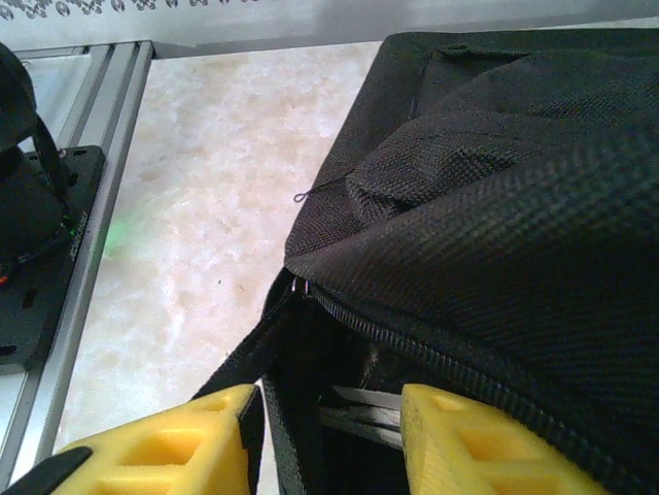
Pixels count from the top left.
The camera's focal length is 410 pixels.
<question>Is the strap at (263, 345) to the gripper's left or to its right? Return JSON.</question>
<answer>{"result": "left"}</answer>
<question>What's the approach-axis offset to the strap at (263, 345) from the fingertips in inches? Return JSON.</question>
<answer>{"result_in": 0.7}</answer>
